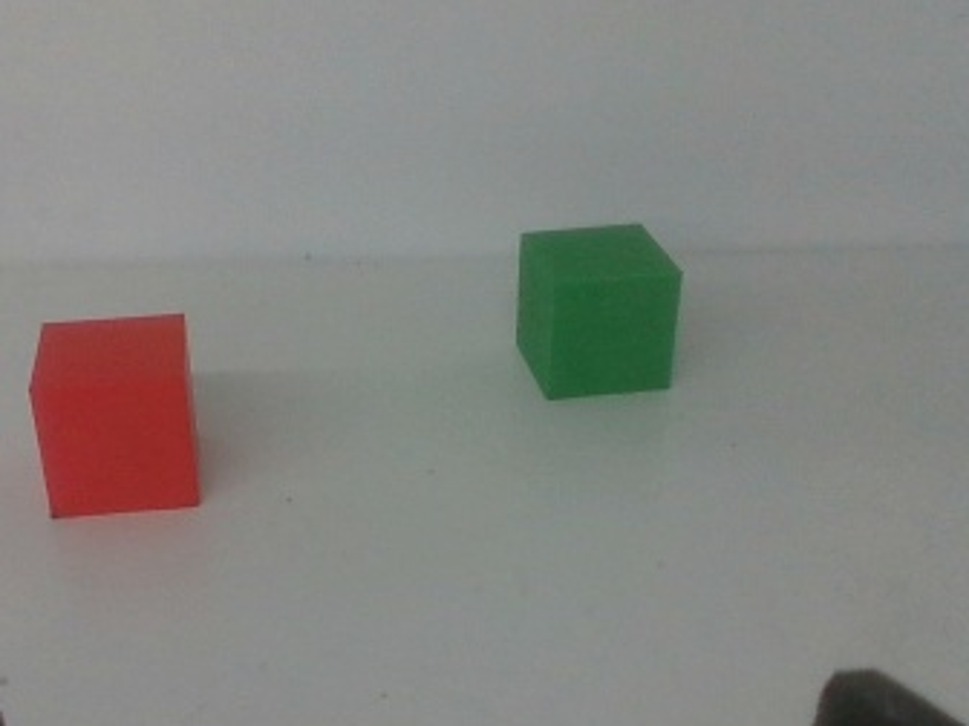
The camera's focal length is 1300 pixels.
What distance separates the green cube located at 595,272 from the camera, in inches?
19.7
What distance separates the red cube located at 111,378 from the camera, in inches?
17.0
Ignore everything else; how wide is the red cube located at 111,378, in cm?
5.1
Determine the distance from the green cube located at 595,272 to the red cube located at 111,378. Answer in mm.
190
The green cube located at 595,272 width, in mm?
61
